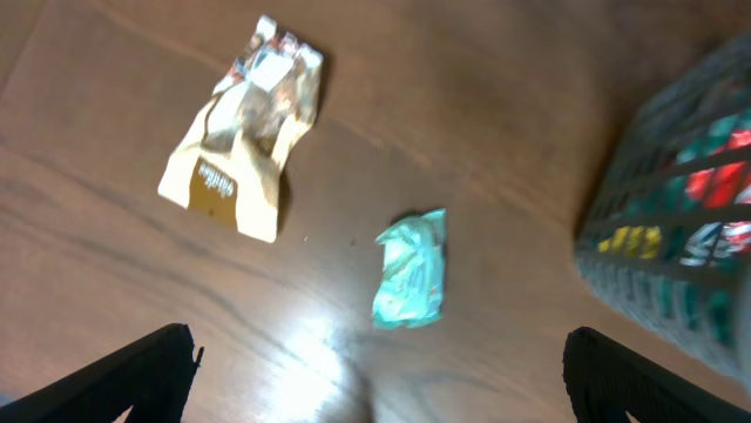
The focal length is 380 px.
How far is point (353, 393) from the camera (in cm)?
42.2
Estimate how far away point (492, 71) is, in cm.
42.8
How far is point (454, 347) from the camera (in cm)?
41.8
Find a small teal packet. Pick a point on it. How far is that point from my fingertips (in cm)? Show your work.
Where the fingertips would meet: pixel (374, 347), depth ≈ 9.5 cm
Small teal packet: pixel (407, 300), depth ≈ 37.9 cm
Ahead = object depth - fingertip depth = 37.9 - 9.5 = 28.4 cm
Right of the fingertips ≈ 3.0 cm
Down from the fingertips ≈ 5.4 cm
Distance = √(ahead² + right² + down²) = √(28.4² + 3.0² + 5.4²) = 29.1 cm
